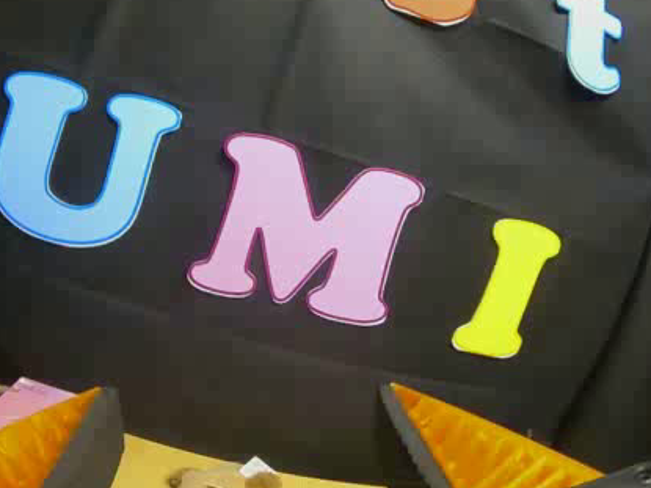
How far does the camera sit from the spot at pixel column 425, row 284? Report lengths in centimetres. approx. 94.0 centimetres
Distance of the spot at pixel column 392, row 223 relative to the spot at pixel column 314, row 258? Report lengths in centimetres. approx. 15.7 centimetres
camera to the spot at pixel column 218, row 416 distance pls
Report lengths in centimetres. approx. 89.6 centimetres
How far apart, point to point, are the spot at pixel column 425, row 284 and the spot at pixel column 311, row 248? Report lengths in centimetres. approx. 22.8 centimetres
